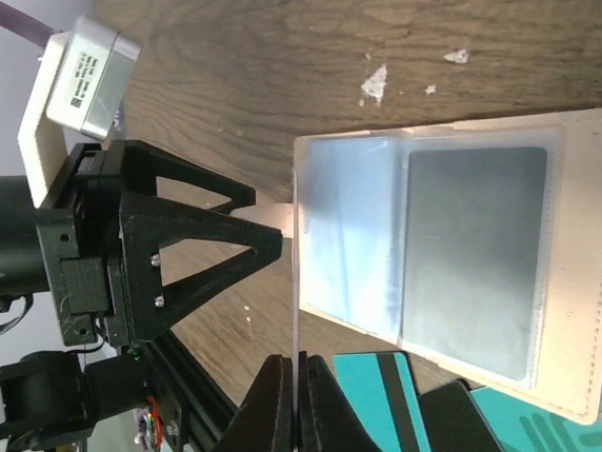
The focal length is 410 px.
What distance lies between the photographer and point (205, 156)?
0.335m

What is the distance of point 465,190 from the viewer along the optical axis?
0.172 m

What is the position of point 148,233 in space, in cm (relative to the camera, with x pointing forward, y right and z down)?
(16.2, -6.1, 0.3)

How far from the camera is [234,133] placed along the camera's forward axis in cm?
30.0

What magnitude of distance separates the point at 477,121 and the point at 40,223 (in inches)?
6.77

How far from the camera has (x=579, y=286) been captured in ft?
0.472

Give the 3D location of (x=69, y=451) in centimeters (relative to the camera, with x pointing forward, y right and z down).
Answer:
(103.2, -60.2, 58.7)

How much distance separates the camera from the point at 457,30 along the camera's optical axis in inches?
6.65

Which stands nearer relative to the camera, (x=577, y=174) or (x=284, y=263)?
(x=577, y=174)

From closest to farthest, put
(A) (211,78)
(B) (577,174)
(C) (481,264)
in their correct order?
(B) (577,174) < (C) (481,264) < (A) (211,78)

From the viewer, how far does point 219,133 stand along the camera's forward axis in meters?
0.316

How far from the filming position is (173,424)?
41.7cm

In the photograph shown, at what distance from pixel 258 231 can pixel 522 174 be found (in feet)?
0.371

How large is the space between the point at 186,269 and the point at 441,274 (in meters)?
0.262

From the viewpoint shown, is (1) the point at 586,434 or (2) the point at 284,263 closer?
(1) the point at 586,434

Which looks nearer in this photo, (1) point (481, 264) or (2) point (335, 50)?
(1) point (481, 264)

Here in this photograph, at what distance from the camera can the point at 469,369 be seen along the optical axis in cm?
17.7

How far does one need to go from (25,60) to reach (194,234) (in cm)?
55.4

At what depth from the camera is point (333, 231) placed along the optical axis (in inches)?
9.03

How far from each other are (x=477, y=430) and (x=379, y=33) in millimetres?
185

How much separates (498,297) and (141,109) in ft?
1.294

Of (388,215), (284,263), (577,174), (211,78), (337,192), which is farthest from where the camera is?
(211,78)

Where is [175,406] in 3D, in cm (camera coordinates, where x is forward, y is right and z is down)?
(40.9, -12.8, 18.3)
